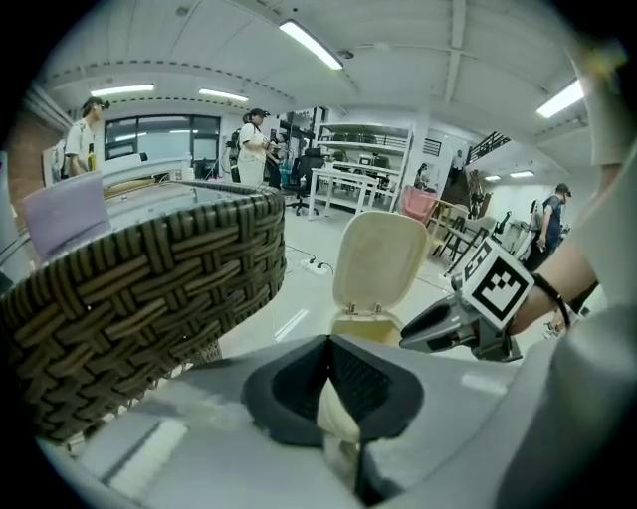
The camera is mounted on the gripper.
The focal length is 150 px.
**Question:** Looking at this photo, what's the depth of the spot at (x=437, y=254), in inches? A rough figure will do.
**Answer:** 75in.

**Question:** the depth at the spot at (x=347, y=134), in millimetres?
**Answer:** I'd estimate 2467mm.

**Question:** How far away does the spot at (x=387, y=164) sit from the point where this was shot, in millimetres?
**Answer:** About 2346mm from the camera.

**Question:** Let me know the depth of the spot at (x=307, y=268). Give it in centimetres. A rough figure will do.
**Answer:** Its depth is about 117cm.

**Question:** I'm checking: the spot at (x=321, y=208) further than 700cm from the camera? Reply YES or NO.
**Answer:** NO

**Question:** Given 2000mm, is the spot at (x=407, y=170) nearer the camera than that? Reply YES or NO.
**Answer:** NO

